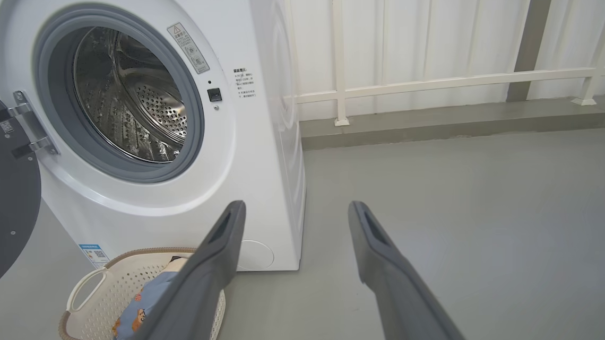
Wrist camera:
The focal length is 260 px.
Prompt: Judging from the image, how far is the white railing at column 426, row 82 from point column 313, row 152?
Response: 22.0 inches

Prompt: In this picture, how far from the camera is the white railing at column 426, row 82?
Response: 44.5 inches

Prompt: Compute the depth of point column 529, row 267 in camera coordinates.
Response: 22.9 inches

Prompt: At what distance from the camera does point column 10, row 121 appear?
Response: 16.9 inches

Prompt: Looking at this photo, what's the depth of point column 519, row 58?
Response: 42.5 inches

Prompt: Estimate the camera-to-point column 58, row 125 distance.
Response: 18.6 inches

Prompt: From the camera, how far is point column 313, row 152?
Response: 47.8 inches

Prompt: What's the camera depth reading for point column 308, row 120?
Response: 51.8 inches

